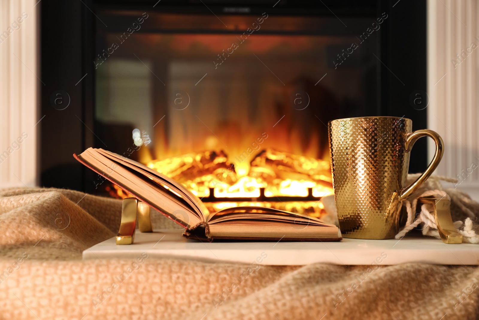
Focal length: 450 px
i need the depth for the gold mug
Round it.
Answer: 40 centimeters
The burning log @ (x=198, y=171) or the open book, farther from camera?
Answer: The burning log
the spot at pixel (x=234, y=132) or the spot at pixel (x=225, y=225) nearer to camera
Answer: The spot at pixel (x=225, y=225)
i need the depth for the book page @ (x=141, y=187)
Round it.
Answer: 39 centimeters
Tell me how far into the scene the spot at pixel (x=148, y=102) sits, measured from the camera. Round it.
Answer: 87 centimeters
What's the distance between the book page @ (x=141, y=187) and the burning log @ (x=198, y=171)? Round it.
Answer: 48 centimeters
